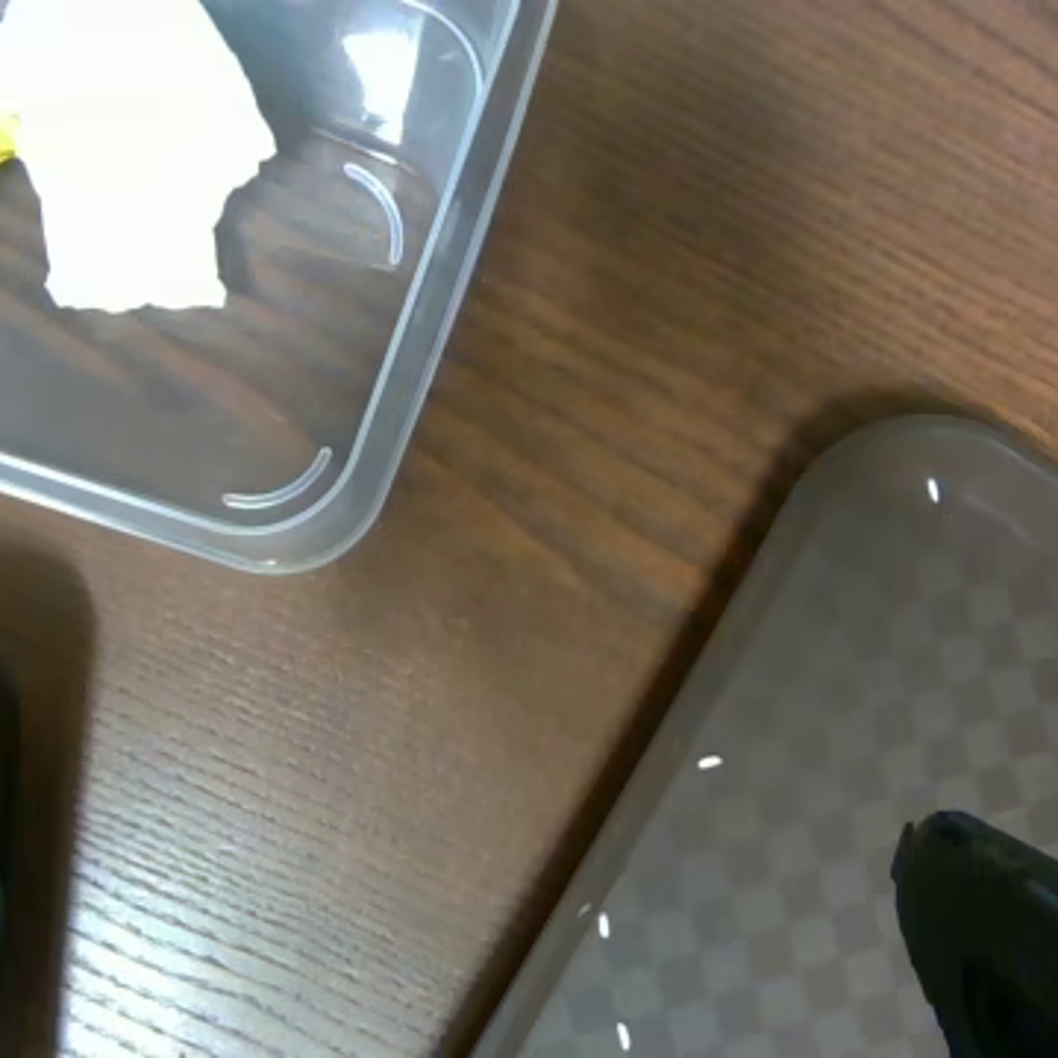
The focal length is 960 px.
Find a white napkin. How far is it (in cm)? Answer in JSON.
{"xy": [113, 72], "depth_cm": 22.1}
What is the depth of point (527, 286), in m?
0.268
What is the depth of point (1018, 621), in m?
0.270
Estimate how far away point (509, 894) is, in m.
0.253
